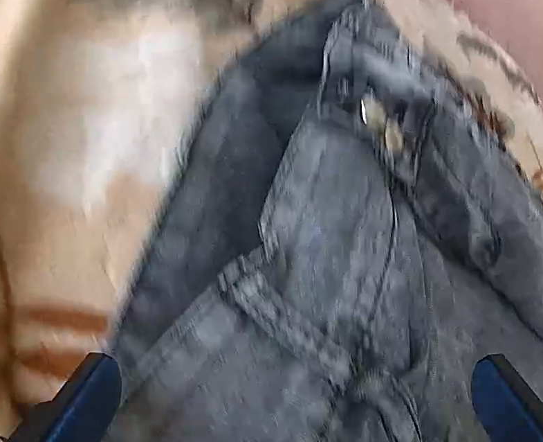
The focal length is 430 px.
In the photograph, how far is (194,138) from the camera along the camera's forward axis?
168 millimetres

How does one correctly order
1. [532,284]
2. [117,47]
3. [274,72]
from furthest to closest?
[532,284]
[274,72]
[117,47]

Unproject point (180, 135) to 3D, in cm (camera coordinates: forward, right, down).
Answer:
(16.6, -3.7, -3.5)

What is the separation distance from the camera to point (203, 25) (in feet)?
0.645

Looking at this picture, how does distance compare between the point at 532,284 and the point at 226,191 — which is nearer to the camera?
the point at 226,191

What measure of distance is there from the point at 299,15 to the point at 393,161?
112mm

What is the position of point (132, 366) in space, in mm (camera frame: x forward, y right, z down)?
(126, -45, 46)

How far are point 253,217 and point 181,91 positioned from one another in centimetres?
6.4

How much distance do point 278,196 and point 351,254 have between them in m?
0.039

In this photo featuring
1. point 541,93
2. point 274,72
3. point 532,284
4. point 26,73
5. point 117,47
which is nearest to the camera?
point 26,73

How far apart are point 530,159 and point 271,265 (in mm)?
400

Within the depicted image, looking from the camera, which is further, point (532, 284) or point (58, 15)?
point (532, 284)

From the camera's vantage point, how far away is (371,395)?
154 millimetres

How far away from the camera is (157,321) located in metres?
0.135

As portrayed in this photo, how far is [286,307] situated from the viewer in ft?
0.508

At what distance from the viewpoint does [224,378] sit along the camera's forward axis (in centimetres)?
13.5

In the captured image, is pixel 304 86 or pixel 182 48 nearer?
pixel 182 48

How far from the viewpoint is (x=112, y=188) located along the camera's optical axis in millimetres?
147

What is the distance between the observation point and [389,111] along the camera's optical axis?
0.208 meters

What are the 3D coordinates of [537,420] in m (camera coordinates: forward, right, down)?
(0.069, 0.056, 0.042)

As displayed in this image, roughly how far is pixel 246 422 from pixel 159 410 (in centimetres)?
3.0

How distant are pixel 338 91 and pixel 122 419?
172 millimetres

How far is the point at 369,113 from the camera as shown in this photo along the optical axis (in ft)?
0.656
